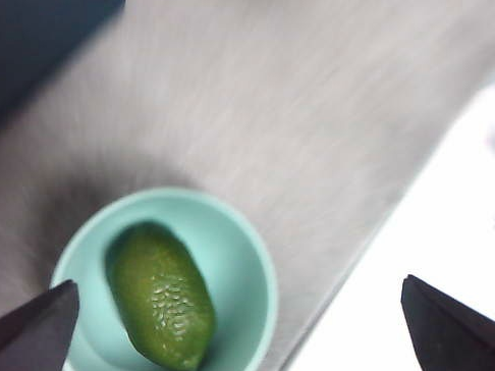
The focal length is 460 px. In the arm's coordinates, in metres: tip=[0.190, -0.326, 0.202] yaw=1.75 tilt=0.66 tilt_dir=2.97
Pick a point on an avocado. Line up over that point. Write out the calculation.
Avocado: at (161, 295)
Going straight down, the gripper lands at: (178, 295)
Gap right in the image ≈ -0.009 m
Gap up in the image ≈ 0.001 m
Image right, in the arm's axes = (cos(yaw), sin(yaw)) = (cos(1.75), sin(1.75)) = (-0.178, 0.984)
Image up, in the arm's axes = (-sin(yaw), cos(yaw)) = (-0.984, -0.178)
Move = gap right * image right + gap up * image up = -0.009 * (-0.178, 0.984) + 0.001 * (-0.984, -0.178) = (0.001, -0.009) m
Target = tip + move = (0.190, -0.326) + (0.001, -0.009) = (0.191, -0.335) m
Length of the move = sqrt(0.001^2 + (-0.009)^2) = 0.009 m
Lined up before the move (within 0.02 m)? 0.009 < 0.02, so yes
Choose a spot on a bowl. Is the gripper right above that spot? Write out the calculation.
Bowl: at (244, 271)
Going straight down, the gripper lands at: (178, 295)
Gap right in the image ≈ 0.040 m
Gap up in the image ≈ 0.014 m
Image right, in the arm's axes = (cos(yaw), sin(yaw)) = (cos(1.75), sin(1.75)) = (-0.178, 0.984)
Image up, in the arm's axes = (-sin(yaw), cos(yaw)) = (-0.984, -0.178)
Move = gap right * image right + gap up * image up = 0.040 * (-0.178, 0.984) + 0.014 * (-0.984, -0.178) = (-0.021, 0.037) m
Target = tip + move = (0.190, -0.326) + (-0.021, 0.037) = (0.169, -0.289) m
Length of the move = sqrt((-0.021)^2 + 0.037^2) = 0.043 m
Lined up (within 0.02 m)? 0.043 >= 0.02, so no
